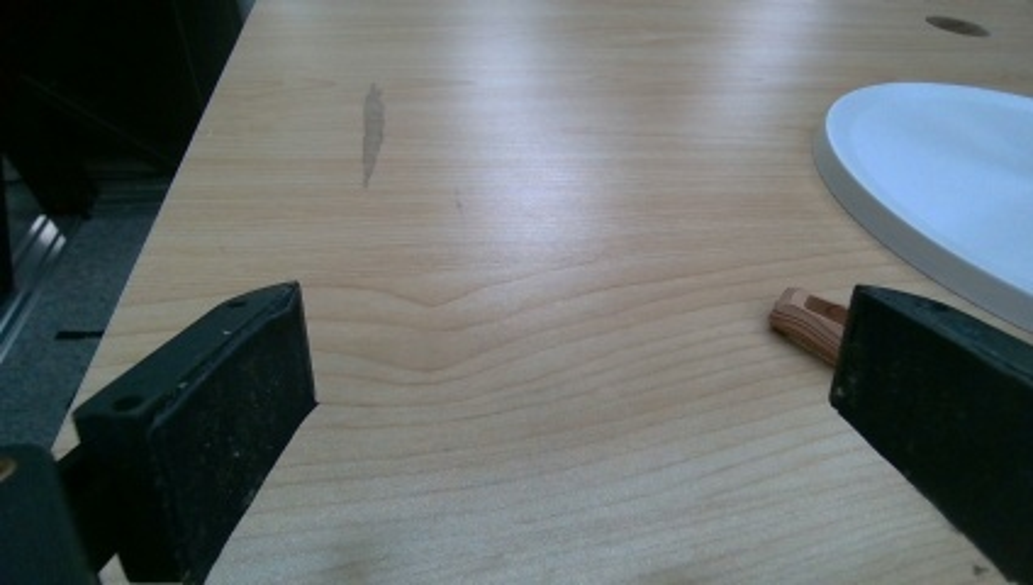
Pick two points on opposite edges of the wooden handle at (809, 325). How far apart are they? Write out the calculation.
Real size ≈ 1.5 cm
Endpoints: (799, 342), (825, 301)
Size in pixels = √((825 - 799)² + (342 - 301)²) = 49 px
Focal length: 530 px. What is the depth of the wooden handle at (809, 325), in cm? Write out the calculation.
Depth = focal length × real size / size in pixels = 530 × 1.5 / 49 = 16.2 cm
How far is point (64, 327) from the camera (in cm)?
94.1
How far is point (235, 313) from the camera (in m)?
0.077
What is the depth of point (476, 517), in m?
0.119
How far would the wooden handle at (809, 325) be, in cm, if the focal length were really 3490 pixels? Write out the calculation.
Depth = focal length × real size / size in pixels = 3490 × 1.5 / 49 = 106.8 cm
